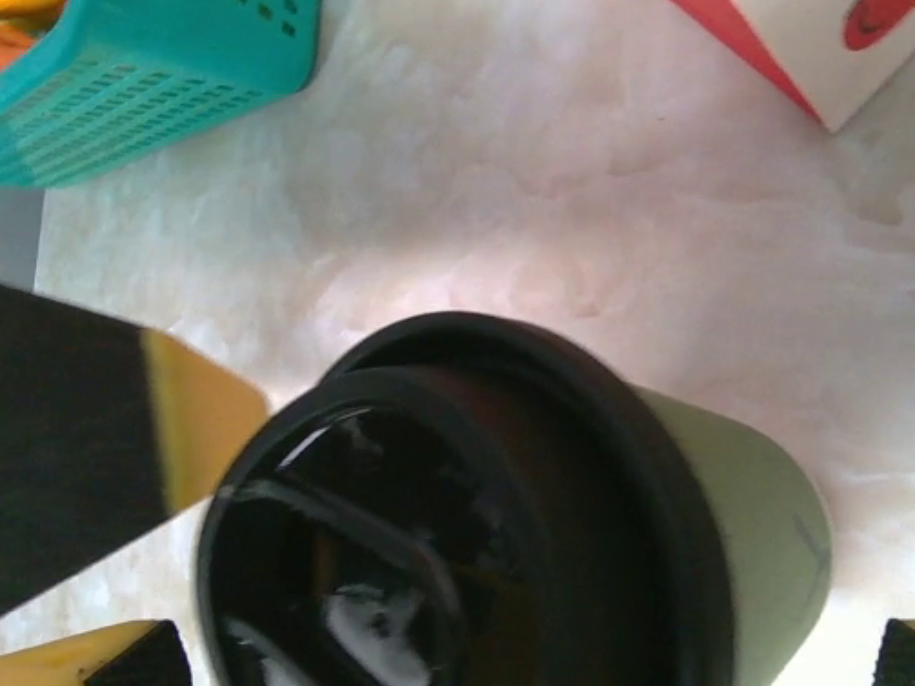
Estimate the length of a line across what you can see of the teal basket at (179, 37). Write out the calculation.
Physical span ≈ 11.2 cm
Opposite edges: (13, 64), (313, 64)
Span in the image = 313 − 13 = 300 px
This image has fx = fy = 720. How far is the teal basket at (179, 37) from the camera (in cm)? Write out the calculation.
Distance from the camera = focal length × physical span / span in the image = 720 × 11.2 / 300 = 26.9 cm
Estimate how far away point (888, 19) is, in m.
0.156
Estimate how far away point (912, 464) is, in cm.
16.6
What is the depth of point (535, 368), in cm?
10.4
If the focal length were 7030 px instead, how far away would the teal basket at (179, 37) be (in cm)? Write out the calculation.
Distance from the camera = focal length × physical span / span in the image = 7030 × 11.2 / 300 = 262.5 cm
